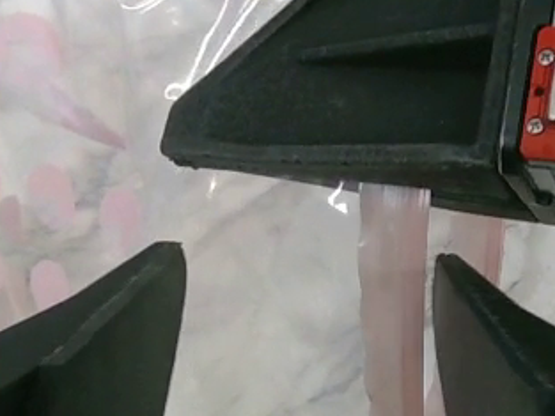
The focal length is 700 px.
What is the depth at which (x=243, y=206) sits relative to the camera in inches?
13.65

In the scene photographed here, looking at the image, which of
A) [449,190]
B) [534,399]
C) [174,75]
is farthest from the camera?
[174,75]

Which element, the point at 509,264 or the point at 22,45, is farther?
the point at 22,45

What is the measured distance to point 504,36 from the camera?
0.331 ft

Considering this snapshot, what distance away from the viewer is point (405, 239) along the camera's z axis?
139mm

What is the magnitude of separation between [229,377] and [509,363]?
27.1 cm

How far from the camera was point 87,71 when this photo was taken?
359 mm

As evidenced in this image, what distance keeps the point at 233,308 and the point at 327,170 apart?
0.221 metres

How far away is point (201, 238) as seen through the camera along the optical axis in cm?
34.9

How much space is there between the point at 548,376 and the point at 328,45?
8.0cm

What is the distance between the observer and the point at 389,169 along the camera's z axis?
118 millimetres

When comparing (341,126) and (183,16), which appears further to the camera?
(183,16)

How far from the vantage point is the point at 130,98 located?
14.02 inches

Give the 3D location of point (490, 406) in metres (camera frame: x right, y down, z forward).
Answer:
(0.028, 0.026, 0.091)

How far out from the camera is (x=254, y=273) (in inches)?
13.57

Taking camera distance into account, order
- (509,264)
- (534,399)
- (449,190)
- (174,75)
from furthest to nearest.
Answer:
(174,75)
(509,264)
(449,190)
(534,399)

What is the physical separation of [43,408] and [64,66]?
1.006ft

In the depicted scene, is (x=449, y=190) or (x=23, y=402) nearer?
(x=23, y=402)

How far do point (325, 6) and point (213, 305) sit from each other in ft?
0.752

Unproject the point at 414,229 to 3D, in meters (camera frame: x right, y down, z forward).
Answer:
(0.027, 0.004, 0.138)

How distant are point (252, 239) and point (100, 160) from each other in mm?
87

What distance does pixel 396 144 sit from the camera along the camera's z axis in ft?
0.411

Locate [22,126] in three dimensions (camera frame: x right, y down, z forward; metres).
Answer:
(-0.129, -0.042, 0.363)
